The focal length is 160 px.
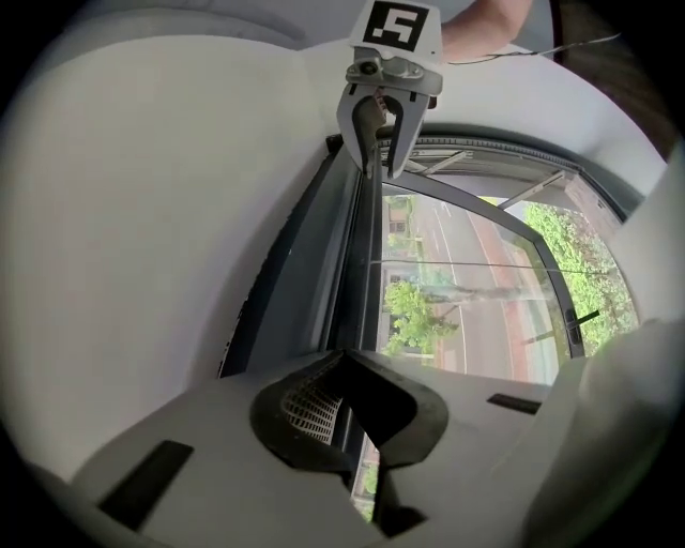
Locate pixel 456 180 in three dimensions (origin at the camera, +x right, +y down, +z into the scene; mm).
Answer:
(348, -280, 387)

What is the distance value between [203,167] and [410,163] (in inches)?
18.32

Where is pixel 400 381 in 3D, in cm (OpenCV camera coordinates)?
(2.9, 5.2, 6.6)

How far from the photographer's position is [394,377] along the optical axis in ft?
0.232

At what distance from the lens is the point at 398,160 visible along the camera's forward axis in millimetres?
149

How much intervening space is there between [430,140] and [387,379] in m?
0.494

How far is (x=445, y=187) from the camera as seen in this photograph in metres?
0.392

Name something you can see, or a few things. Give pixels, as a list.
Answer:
- white wall (161, 268)

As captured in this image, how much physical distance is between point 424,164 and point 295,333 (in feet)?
1.648

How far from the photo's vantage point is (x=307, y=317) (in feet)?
0.367

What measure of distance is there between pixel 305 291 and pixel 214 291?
0.064 m

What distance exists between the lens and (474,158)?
305 mm

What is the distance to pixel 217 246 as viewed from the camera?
95 millimetres

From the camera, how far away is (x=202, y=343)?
0.268 feet

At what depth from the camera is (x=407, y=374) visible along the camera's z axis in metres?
0.070
